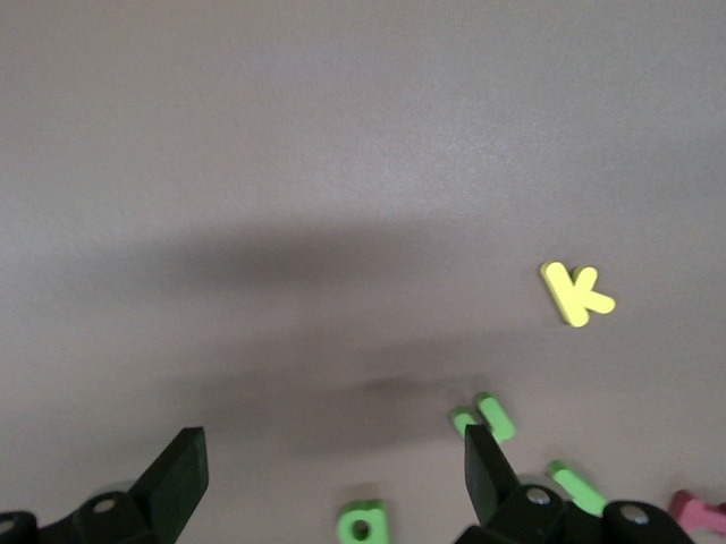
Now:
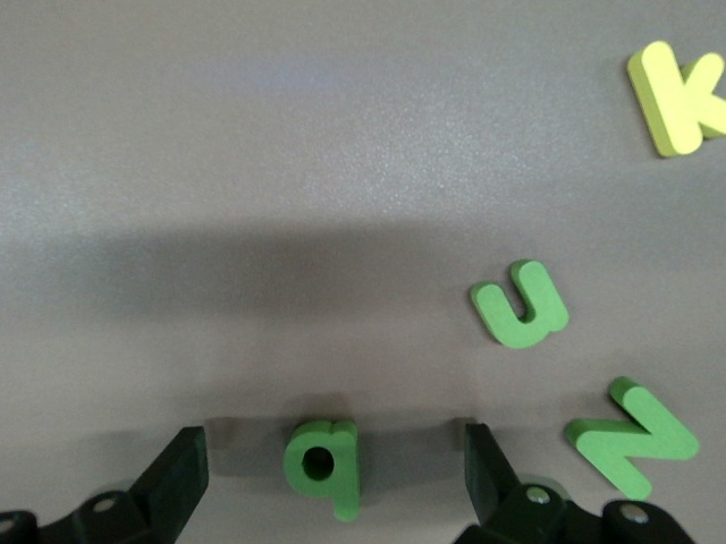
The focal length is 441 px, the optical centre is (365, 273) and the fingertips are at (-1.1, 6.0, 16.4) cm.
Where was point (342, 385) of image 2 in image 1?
[371, 478]
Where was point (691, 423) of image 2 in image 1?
[601, 488]
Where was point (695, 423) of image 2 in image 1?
[604, 487]
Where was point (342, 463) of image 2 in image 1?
[377, 528]
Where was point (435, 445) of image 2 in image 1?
[441, 511]
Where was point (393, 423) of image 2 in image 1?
[409, 499]
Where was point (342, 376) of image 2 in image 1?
[369, 469]
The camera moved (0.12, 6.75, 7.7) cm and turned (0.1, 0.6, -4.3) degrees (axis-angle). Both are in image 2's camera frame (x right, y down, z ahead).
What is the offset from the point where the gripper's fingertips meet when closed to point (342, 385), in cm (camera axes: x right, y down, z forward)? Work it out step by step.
Match in image 1: (371, 478)
Lens distortion: small
With the camera's turn undone = (371, 478) rotated by (-0.1, -0.6, 4.3) degrees = (351, 479)
Disparity in y = 479 - 385 = 94 px
Pixels from centre = 479 - 273 = 206 px
Depth = (focal length * move down - pixels from centre * move ahead) / disparity = (441 * 6.75 - 206 * 7.7) / 94 = (2976.75 - 1586.2) / 94 = 1390.55 / 94 = 14.8 cm
Right of the camera = (x - centre x) * depth / focal length = (342 - 365) * 14.8 / 441 = -0.8 cm
Down from the camera = (y - centre y) * depth / focal length = (385 - 273) * 14.8 / 441 = 3.8 cm
Offset = (right, down, depth) - fingertips = (-0.8, 3.8, 14.8) - (-1.1, 6.0, 16.4) = (0.3, -2.2, -1.6) cm
Between the fingers? no
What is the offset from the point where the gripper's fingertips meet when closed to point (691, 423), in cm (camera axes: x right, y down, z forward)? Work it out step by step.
Match in image 1: (601, 488)
Lens distortion: small
With the camera's turn undone = (601, 488) rotated by (-0.1, -0.6, 4.3) degrees = (579, 505)
Disparity in x = 579 - 691 = -112 px
Pixels from centre = 579 - 365 = 214 px
Depth = (focal length * move right - pixels from centre * move ahead) / disparity = (441 * 0.12 - 214 * 7.7) / (-112) = (52.92 - 1647.8) / (-112) = -1594.88 / (-112) = 14.2 cm
Right of the camera = (x - centre x) * depth / focal length = (691 - 365) * 14.2 / 441 = 10.5 cm
Down from the camera = (y - centre y) * depth / focal length = (423 - 273) * 14.2 / 441 = 4.8 cm
Offset = (right, down, depth) - fingertips = (10.5, 4.8, 14.2) - (-1.1, 6.0, 16.4) = (11.6, -1.2, -2.2) cm
Between the fingers? no
